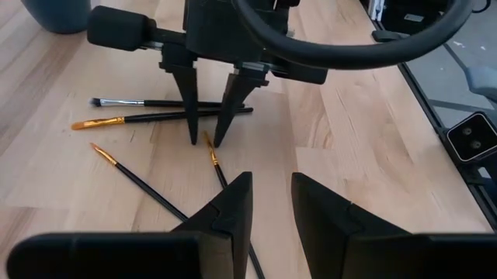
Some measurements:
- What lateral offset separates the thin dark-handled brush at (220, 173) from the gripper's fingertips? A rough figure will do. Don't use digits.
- left four centimetres
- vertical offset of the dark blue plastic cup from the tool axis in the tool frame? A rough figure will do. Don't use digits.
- up nine centimetres
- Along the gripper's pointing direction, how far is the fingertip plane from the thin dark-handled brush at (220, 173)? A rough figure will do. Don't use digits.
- ten centimetres
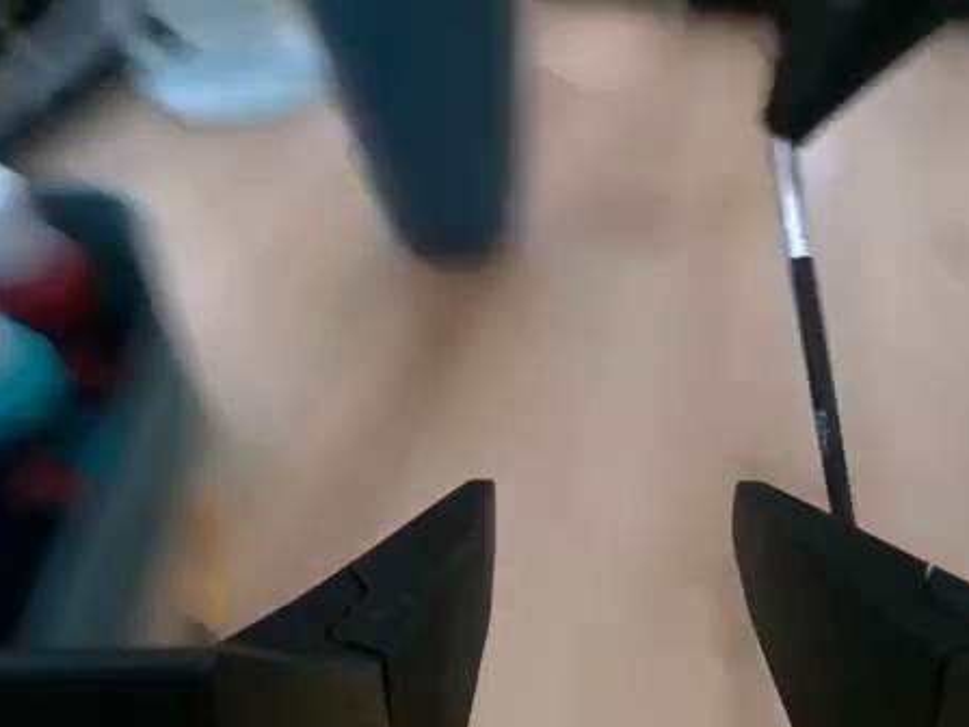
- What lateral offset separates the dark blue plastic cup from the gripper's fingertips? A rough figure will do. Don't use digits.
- left five centimetres
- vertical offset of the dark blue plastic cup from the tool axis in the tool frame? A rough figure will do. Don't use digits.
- up eight centimetres
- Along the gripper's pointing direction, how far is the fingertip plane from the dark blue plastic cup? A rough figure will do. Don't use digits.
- sixteen centimetres
